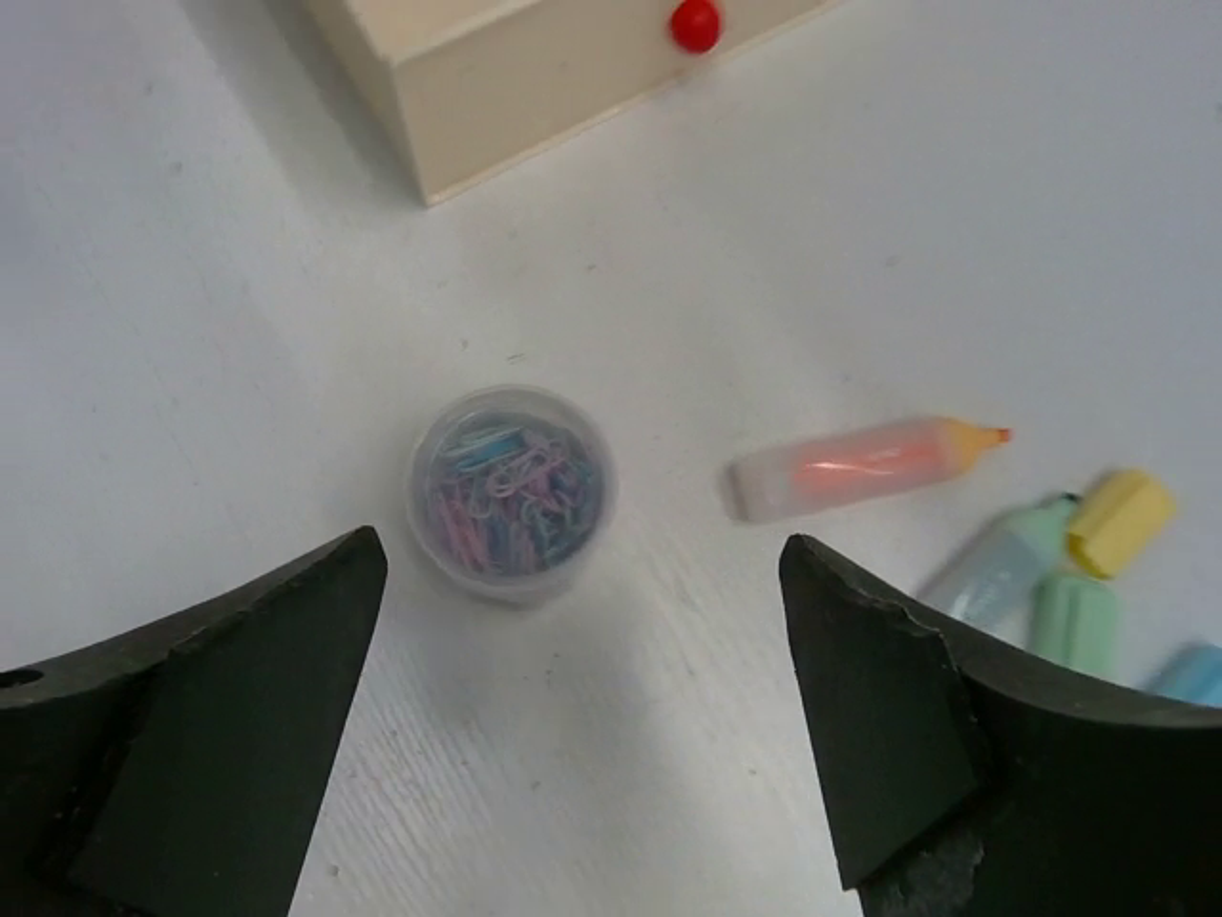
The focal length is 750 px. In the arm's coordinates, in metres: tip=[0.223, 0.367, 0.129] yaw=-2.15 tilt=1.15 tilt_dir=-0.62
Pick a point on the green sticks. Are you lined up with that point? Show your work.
Green sticks: pixel (1077, 627)
Where the gripper would land if lowered straight down: (561, 600)
Offset right in the image ≈ 0.174 m
Offset up in the image ≈ -0.008 m
Image right, in the arm's axes = (cos(yaw), sin(yaw)) = (cos(-2.15), sin(-2.15)) = (-0.547, -0.837)
Image up, in the arm's axes = (-sin(yaw), cos(yaw)) = (0.837, -0.547)
Move = offset right × image right + offset up × image up = 0.174 × (-0.547, -0.837) + (-0.008) × (0.837, -0.547) = (-0.102, -0.141) m
Goal = tip + move = (0.223, 0.367) + (-0.102, -0.141) = (0.121, 0.226) m
Length of the move = √((-0.102)² + (-0.141)²) = 0.174 m
Lined up (within 0.02 m)? 0.174 ≥ 0.02, so no
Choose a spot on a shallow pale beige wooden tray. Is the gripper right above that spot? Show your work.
Shallow pale beige wooden tray: pixel (516, 77)
Where the gripper would land if lowered straight down: (561, 600)
Offset right in the image ≈ -0.021 m
Offset up in the image ≈ 0.162 m
Image right, in the arm's axes = (cos(yaw), sin(yaw)) = (cos(-2.15), sin(-2.15)) = (-0.547, -0.837)
Image up, in the arm's axes = (-sin(yaw), cos(yaw)) = (0.837, -0.547)
Move = offset right × image right + offset up × image up = -0.021 × (-0.547, -0.837) + 0.162 × (0.837, -0.547) = (0.147, -0.071) m
Goal = tip + move = (0.223, 0.367) + (0.147, -0.071) = (0.370, 0.296) m
Length of the move = √(0.147² + (-0.071)²) = 0.163 m
Lined up (within 0.02 m)? 0.163 ≥ 0.02, so no
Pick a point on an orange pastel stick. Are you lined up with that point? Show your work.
Orange pastel stick: pixel (860, 469)
Where the gripper would land if lowered straight down: (561, 600)
Offset right in the image ≈ 0.102 m
Offset up in the image ≈ 0.045 m
Image right, in the arm's axes = (cos(yaw), sin(yaw)) = (cos(-2.15), sin(-2.15)) = (-0.547, -0.837)
Image up, in the arm's axes = (-sin(yaw), cos(yaw)) = (0.837, -0.547)
Move = offset right × image right + offset up × image up = 0.102 × (-0.547, -0.837) + 0.045 × (0.837, -0.547) = (-0.018, -0.110) m
Goal = tip + move = (0.223, 0.367) + (-0.018, -0.110) = (0.205, 0.257) m
Length of the move = √((-0.018)² + (-0.110)²) = 0.111 m
Lined up (within 0.02 m)? 0.111 ≥ 0.02, so no
